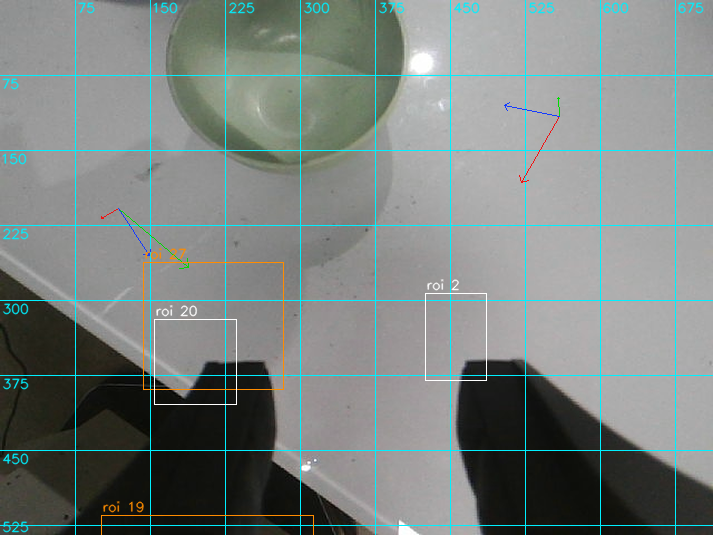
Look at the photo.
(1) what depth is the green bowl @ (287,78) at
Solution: The image puts the green bowl @ (287,78) at a depth of 35.4 cm.
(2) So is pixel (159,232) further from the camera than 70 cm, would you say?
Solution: no
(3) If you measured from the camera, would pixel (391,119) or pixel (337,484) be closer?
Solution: The nearer to the camera, of pixel (391,119) and pixel (337,484), is pixel (337,484).
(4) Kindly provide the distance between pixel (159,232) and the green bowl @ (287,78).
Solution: The green bowl @ (287,78) lies at a distance from pixel (159,232) of about 12.7 cm.
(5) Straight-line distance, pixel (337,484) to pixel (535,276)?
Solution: Between pixel (337,484) and pixel (535,276), the distance is 17.0 cm.
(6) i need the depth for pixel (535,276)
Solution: The distance from the camera to pixel (535,276) is 33.9 cm.
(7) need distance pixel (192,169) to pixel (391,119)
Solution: distance from pixel (192,169) to pixel (391,119) is roughly 13.5 cm
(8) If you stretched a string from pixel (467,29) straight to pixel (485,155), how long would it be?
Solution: Pixel (467,29) and pixel (485,155) are 9.2 cm apart.
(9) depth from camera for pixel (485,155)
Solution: From where the picture was taken, pixel (485,155) is about 35.7 cm away.
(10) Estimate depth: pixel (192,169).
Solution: Pixel (192,169) has a depth from the camera of 35.9 cm.
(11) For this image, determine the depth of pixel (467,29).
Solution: The range from the camera to pixel (467,29) is 37.7 cm.
